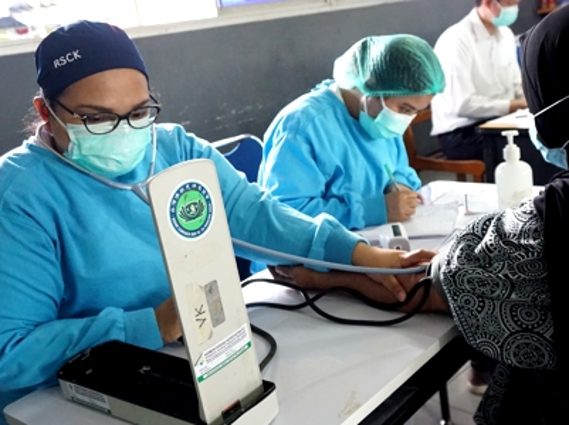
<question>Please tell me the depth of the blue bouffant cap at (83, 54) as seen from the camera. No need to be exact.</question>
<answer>1.5 meters</answer>
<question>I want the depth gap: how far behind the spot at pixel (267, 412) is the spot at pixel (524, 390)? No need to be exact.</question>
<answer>0.2 meters</answer>
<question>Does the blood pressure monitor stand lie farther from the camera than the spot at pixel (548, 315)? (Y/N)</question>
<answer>N</answer>
